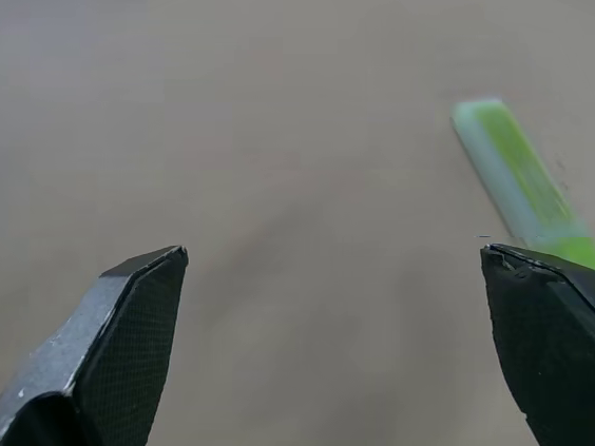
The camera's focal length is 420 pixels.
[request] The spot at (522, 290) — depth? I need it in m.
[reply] 0.081 m
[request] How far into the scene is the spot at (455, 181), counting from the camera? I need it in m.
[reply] 0.194 m
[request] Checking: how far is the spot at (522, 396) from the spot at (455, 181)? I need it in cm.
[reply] 12.9 cm
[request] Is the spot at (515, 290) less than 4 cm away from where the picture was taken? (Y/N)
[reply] N
